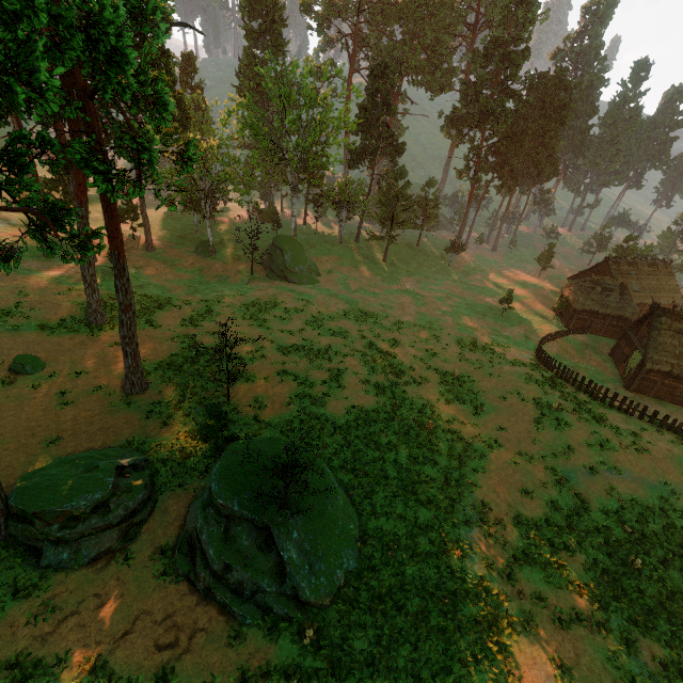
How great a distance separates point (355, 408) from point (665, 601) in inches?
681

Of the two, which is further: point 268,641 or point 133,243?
point 133,243

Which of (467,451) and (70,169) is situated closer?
(467,451)

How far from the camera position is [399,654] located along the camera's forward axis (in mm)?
12461

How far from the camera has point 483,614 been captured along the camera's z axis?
1390cm

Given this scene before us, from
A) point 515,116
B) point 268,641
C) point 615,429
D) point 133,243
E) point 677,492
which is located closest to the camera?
point 268,641

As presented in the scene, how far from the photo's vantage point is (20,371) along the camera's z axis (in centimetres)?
2138

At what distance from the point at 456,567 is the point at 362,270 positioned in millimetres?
42339

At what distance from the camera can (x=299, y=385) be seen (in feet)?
82.6

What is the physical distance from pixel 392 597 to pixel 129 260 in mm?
44599

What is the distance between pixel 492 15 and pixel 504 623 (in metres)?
77.4

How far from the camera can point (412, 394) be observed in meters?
26.5

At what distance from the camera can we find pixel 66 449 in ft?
58.4

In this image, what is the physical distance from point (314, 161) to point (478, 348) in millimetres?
35340

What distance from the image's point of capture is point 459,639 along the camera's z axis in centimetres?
1310

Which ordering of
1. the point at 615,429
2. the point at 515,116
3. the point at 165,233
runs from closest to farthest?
the point at 615,429 < the point at 165,233 < the point at 515,116

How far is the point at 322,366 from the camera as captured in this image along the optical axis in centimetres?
2794

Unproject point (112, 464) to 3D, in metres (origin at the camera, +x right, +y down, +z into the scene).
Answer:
(-10.53, 5.67, 15.71)

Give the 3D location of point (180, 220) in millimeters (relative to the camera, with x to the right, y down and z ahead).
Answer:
(-27366, -20638, 58188)

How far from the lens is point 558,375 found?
31.2 metres

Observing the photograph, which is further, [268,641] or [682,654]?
[682,654]

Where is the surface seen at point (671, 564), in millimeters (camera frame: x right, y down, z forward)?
(15974, 10761, 16516)

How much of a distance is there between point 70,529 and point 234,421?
909 centimetres
